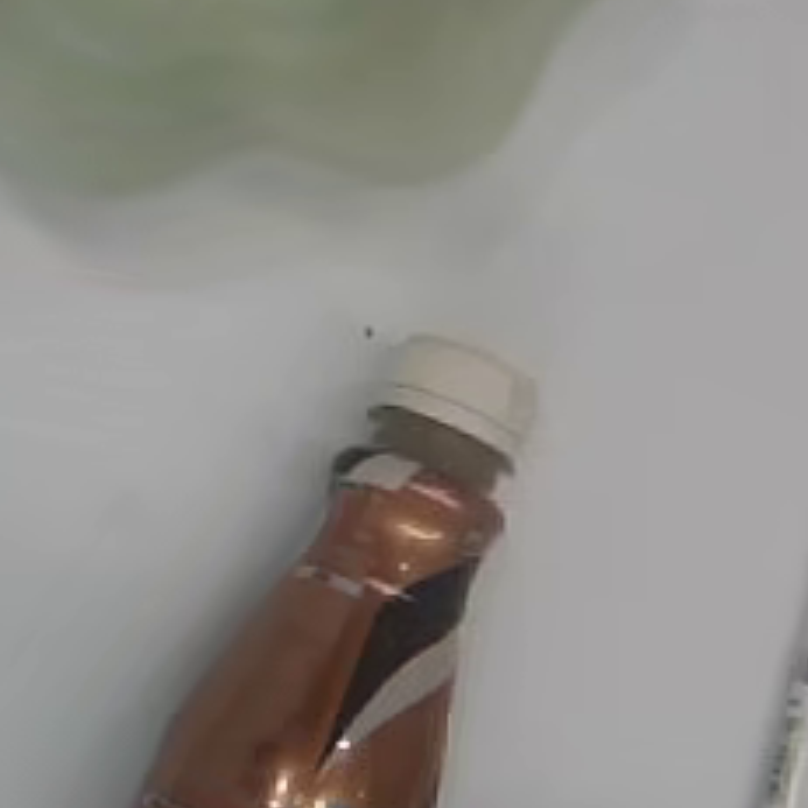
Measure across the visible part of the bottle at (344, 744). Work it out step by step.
Physical size ≈ 5.2 cm
Edge pixels: (200, 678), (439, 788)
Size in the image = √((439 - 200)² + (788 - 678)²) = 263 px
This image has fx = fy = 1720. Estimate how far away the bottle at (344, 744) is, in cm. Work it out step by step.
Distance = focal length · physical size / size in the image = 1720 · 5.2 / 263 = 34.0 cm
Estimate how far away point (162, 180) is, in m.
0.375
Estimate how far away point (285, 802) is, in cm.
32.6
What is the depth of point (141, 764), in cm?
37.3
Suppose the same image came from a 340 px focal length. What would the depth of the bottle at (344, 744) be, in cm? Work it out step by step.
Distance = focal length · physical size / size in the image = 340 · 5.2 / 263 = 6.7 cm
